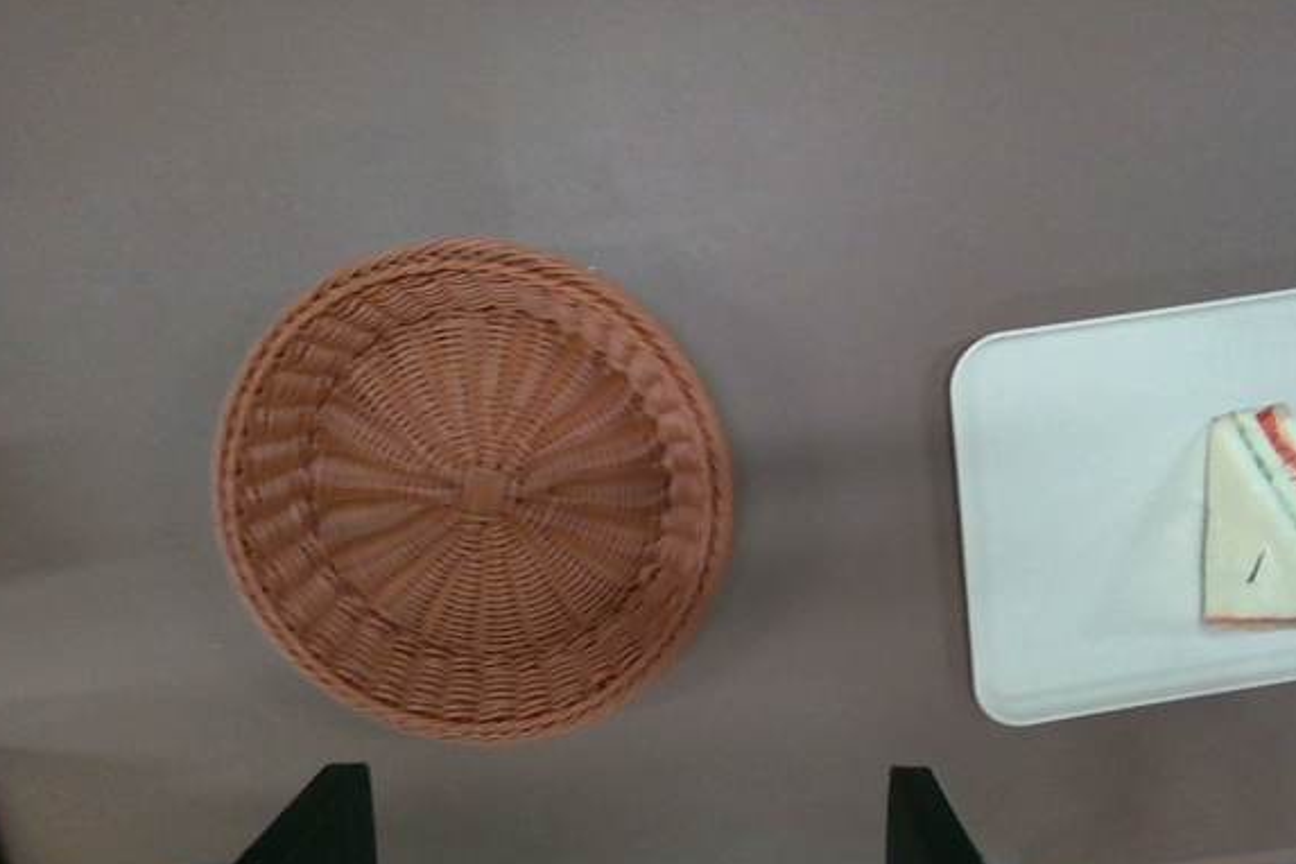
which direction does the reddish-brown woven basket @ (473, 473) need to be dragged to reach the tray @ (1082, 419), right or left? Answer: right
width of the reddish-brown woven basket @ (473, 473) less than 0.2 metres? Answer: no
